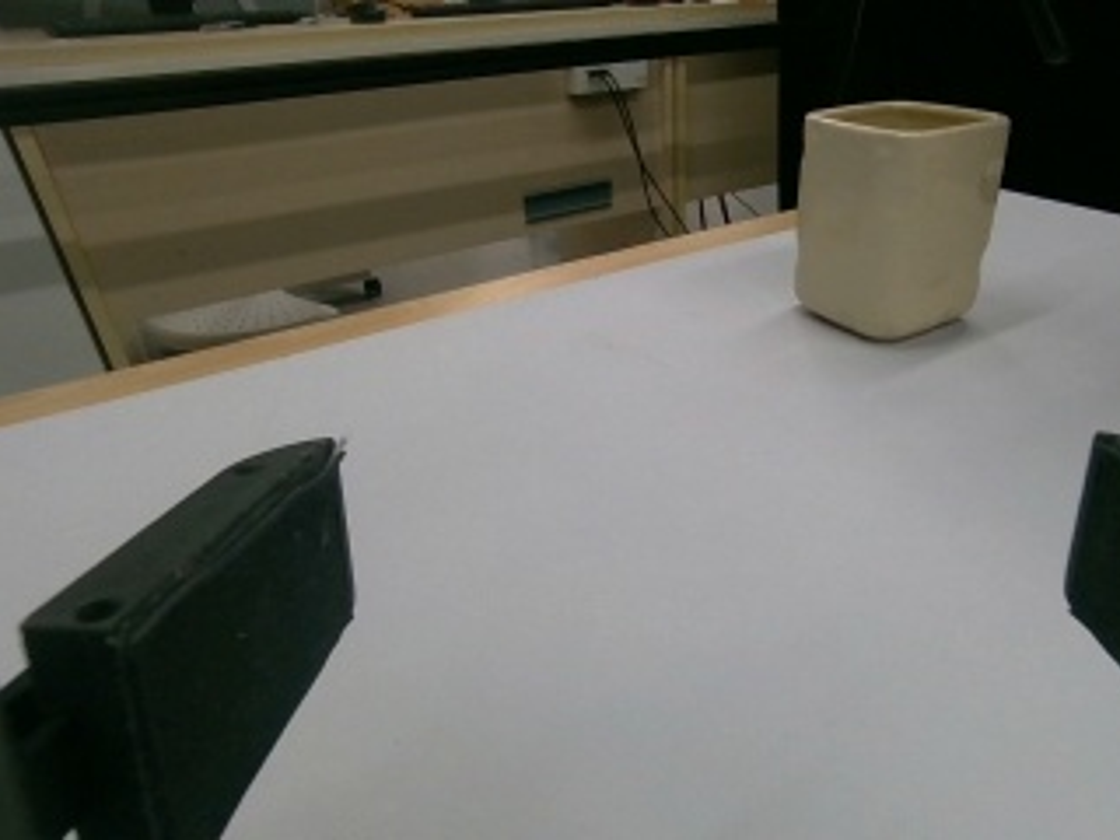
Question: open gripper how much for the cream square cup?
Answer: Approximately 3.9 inches

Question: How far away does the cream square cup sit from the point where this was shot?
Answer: Approximately 14.5 inches

